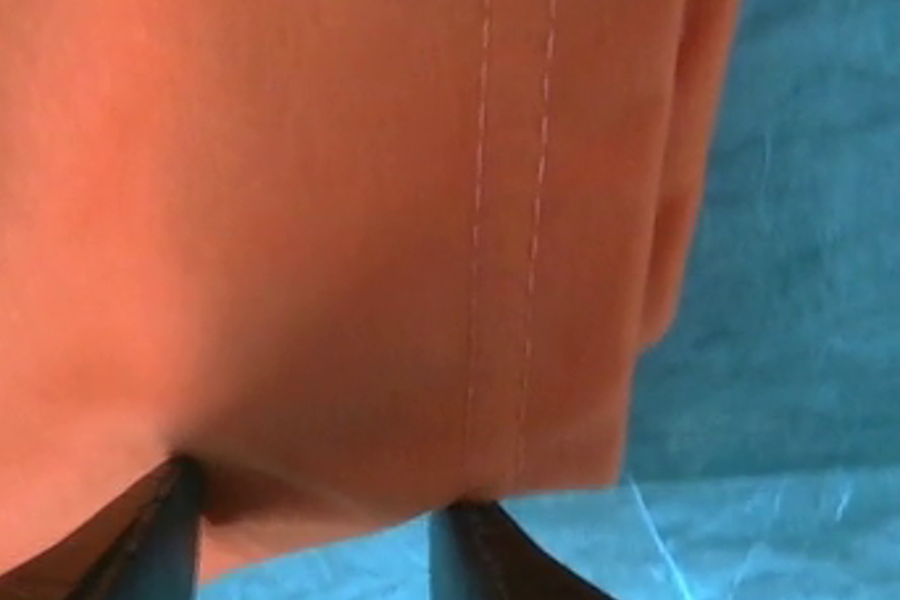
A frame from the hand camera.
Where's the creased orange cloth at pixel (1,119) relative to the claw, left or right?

Left.

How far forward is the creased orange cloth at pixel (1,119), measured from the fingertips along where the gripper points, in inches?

0.5 inches.

